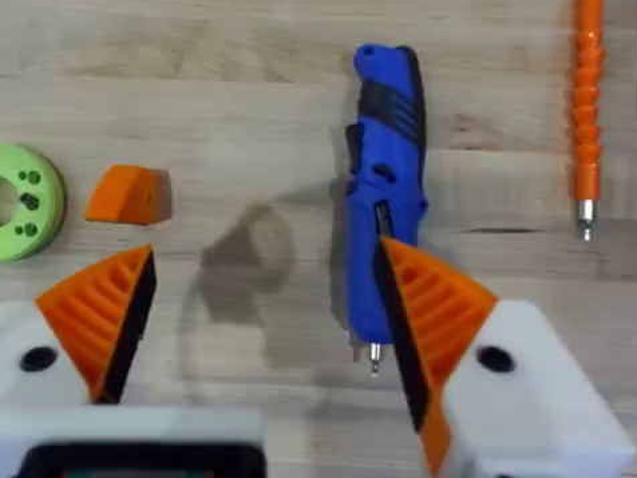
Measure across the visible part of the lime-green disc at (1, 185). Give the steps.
Physical size ≈ 8.6 cm
Edges: (1, 143), (1, 260)
Size in the image = 260 - 143 = 117 px
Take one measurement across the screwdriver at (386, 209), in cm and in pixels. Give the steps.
Physical size ≈ 5.4 cm
Edges: (349, 210), (426, 209)
Size in the image = sqrt((426 - 349)^2 + (210 - 209)^2) = 77 px
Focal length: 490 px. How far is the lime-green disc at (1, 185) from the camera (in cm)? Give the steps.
Depth = focal length * physical size / size in the image = 490 * 8.6 / 117 = 36.0 cm
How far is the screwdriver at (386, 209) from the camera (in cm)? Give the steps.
Depth = focal length * physical size / size in the image = 490 * 5.4 / 77 = 34.4 cm
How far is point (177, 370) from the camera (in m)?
0.372
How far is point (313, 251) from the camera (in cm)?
36.8
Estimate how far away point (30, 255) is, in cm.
37.3
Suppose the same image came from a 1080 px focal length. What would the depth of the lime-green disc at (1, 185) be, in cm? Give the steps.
Depth = focal length * physical size / size in the image = 1080 * 8.6 / 117 = 79.4 cm
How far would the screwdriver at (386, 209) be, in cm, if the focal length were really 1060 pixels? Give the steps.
Depth = focal length * physical size / size in the image = 1060 * 5.4 / 77 = 74.3 cm
